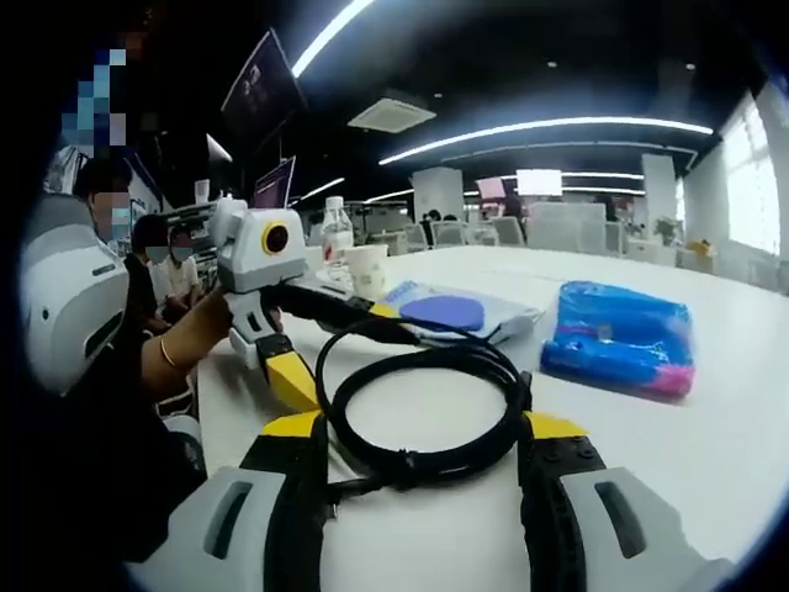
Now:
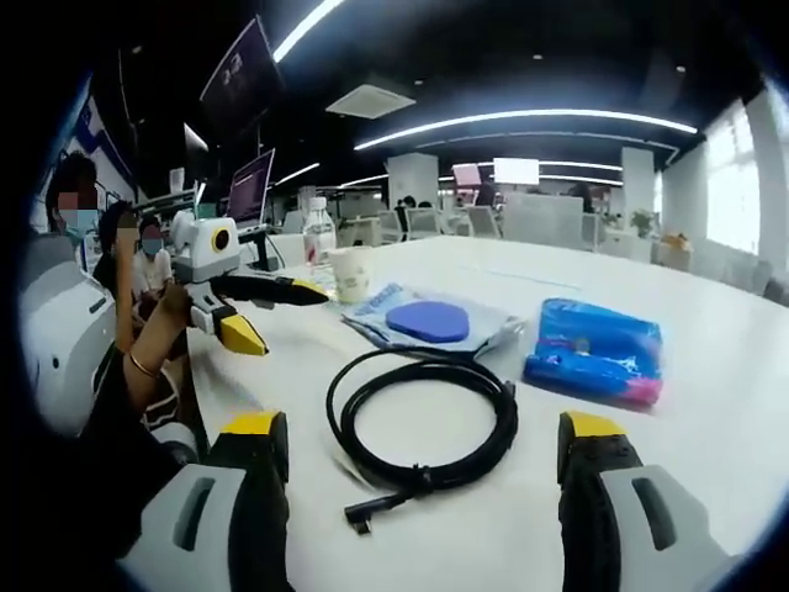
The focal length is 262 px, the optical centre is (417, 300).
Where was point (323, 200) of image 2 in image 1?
[341, 203]
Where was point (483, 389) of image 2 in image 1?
[496, 377]
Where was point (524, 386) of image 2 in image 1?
[541, 377]
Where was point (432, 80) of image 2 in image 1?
[450, 93]
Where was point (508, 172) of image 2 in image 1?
[531, 184]
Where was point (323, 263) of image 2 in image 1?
[340, 261]
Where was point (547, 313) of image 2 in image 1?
[566, 298]
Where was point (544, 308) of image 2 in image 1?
[562, 293]
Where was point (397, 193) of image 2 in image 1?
[422, 207]
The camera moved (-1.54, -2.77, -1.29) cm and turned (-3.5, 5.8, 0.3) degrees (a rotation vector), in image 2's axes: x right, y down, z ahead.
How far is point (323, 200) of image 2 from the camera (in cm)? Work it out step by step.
In image 1: (341, 203)
Lens distortion: too large to triangulate
Estimated depth ≈ 41.6 cm
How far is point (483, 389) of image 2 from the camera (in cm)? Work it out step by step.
In image 1: (496, 377)
Lens distortion: small
With the camera's turn undone = (496, 377) rotated by (3.5, -5.8, -0.3) degrees = (467, 358)
Shift in y = 358 - 389 = -31 px
Pixels from centre = 358 - 300 = 58 px
Depth = (focal length · move down - pixels from centre · move ahead) / shift = (262 · (-2.77) - 58 · (-1.29)) / (-31) = (-725.74 - (-74.82)) / (-31) = -650.92 / (-31) = 21.0 cm
